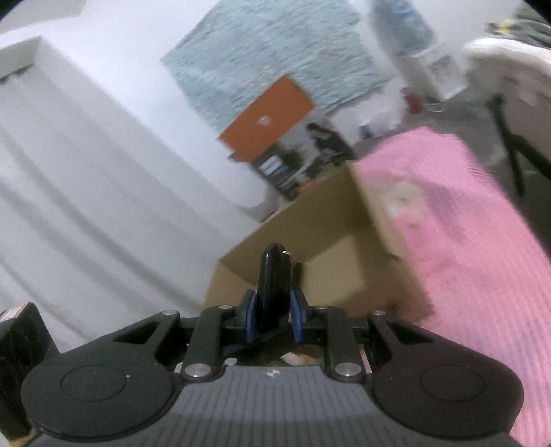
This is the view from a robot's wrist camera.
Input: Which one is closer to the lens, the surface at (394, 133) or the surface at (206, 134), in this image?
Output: the surface at (394, 133)
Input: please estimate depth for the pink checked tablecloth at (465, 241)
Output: 0.25 metres
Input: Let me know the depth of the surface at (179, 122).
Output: 1.50 metres
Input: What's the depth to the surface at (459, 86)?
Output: 1.09 metres
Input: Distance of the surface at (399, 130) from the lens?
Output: 1.38 metres
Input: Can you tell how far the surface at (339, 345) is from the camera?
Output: 0.07 metres
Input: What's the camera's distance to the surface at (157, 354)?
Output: 0.06 metres
